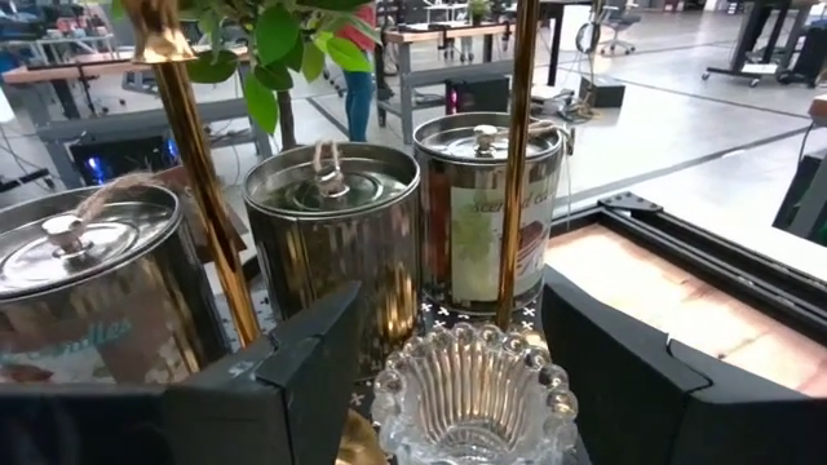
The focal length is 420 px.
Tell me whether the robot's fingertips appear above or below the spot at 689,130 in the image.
below
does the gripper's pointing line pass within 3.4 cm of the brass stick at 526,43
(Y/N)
N
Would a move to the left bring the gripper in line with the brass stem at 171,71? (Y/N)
Y
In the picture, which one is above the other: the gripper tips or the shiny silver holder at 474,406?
the gripper tips
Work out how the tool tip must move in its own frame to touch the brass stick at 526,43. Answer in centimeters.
right by 2.3 cm; up by 6.7 cm; forward by 4.1 cm
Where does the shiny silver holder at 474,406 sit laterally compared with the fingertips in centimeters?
right by 0.2 cm
